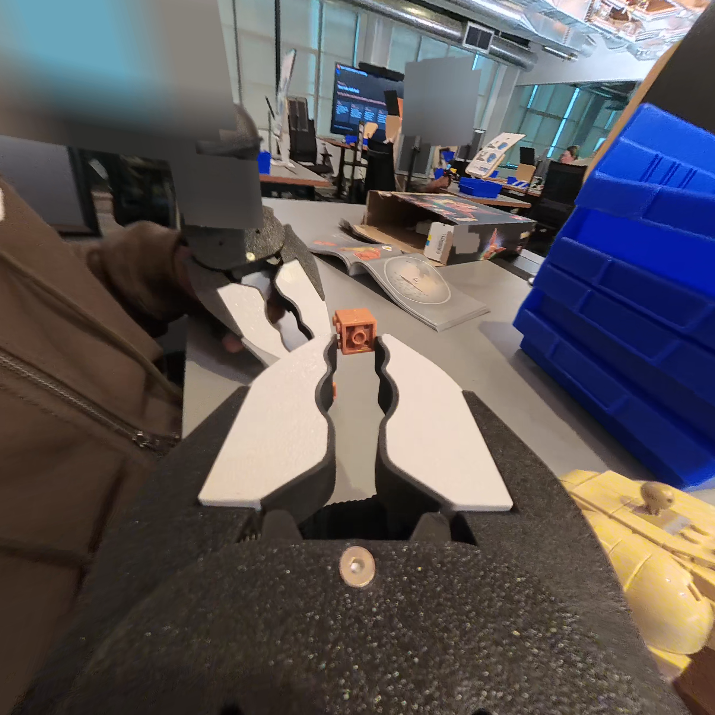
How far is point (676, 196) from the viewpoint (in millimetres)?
201

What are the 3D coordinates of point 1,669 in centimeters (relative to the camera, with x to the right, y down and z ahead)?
(-11.9, 10.4, 10.0)

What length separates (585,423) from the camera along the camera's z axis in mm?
271

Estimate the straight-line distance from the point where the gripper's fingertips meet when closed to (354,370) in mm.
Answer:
140

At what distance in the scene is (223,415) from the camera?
8.3 centimetres

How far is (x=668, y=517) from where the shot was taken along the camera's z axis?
12.0cm

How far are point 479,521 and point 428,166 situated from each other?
2.346 meters

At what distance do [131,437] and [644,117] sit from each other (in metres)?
0.442

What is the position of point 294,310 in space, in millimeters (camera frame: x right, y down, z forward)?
(-51, -38, 244)

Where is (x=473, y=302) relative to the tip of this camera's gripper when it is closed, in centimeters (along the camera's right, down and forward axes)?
(17.2, -7.3, 30.2)

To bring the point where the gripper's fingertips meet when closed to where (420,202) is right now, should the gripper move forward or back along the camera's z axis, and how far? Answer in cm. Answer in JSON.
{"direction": "forward", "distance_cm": 48.5}

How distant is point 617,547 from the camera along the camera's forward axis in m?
0.111

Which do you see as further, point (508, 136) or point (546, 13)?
point (546, 13)

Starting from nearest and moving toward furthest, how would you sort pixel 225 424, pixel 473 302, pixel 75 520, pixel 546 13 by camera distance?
pixel 225 424 → pixel 75 520 → pixel 473 302 → pixel 546 13

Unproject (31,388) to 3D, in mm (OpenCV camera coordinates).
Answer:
(-150, 14, 138)

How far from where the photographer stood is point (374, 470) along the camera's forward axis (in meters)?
0.202

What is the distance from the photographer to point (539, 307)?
12.74 inches

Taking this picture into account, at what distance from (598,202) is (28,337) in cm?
39.4

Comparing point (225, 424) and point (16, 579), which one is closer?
point (225, 424)

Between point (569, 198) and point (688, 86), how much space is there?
11.542 ft

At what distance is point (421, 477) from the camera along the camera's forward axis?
0.225 feet

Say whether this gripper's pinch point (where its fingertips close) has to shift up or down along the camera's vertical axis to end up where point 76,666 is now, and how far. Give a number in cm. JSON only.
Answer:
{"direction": "down", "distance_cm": 5.2}

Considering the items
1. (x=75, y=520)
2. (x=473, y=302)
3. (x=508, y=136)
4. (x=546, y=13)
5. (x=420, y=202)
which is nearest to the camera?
(x=75, y=520)

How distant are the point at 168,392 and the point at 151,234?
162 mm

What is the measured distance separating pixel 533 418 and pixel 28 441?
1.077 ft

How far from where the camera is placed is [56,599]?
118mm

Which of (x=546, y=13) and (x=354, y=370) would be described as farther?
(x=546, y=13)
